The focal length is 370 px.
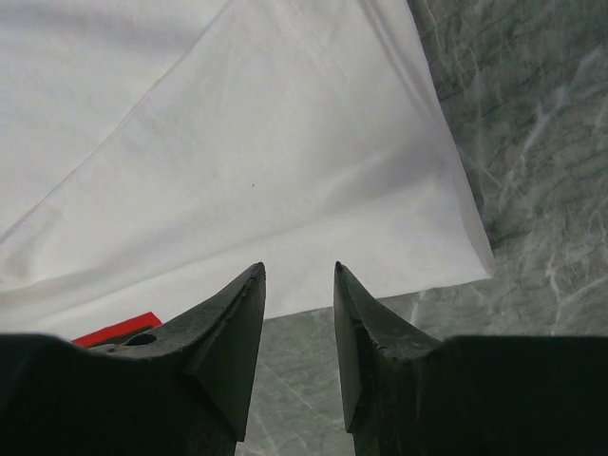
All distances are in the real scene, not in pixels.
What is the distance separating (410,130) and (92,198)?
0.20 meters

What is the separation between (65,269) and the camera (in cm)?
28.1

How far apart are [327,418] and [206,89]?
275mm

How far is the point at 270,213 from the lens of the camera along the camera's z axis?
0.21m

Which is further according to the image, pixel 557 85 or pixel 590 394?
pixel 557 85

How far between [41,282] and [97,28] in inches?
8.81

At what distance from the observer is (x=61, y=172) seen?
0.23m

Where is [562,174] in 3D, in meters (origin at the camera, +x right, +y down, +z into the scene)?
(0.108, -0.022, 0.159)

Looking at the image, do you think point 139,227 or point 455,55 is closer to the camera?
point 455,55

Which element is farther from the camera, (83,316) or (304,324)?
(83,316)

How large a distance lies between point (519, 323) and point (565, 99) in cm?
12.6

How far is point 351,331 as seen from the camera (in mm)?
86

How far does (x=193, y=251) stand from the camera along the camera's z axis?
9.35 inches

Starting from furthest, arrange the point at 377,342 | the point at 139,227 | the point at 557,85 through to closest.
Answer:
1. the point at 139,227
2. the point at 557,85
3. the point at 377,342

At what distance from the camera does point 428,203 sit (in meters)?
0.18

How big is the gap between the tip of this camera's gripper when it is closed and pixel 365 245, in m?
0.07

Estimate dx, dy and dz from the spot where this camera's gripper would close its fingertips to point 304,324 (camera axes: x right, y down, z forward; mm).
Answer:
(1, 48, 104)

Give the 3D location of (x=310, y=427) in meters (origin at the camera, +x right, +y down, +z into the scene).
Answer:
(-0.001, 0.180, 0.331)

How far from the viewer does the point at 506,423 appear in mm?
29

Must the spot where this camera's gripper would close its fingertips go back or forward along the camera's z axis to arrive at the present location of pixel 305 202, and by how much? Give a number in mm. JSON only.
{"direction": "forward", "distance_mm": 48}

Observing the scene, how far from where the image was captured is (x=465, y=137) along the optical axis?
16.0 cm

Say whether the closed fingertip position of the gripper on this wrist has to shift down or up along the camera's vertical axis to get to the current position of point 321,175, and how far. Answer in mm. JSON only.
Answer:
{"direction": "up", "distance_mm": 44}

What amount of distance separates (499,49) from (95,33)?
0.578 feet

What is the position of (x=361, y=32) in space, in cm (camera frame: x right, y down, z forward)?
(2.0, -7.6, 14.6)

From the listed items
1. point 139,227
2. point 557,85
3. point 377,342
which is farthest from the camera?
point 139,227

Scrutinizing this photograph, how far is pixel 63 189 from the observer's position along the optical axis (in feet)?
0.77

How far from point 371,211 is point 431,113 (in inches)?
2.21
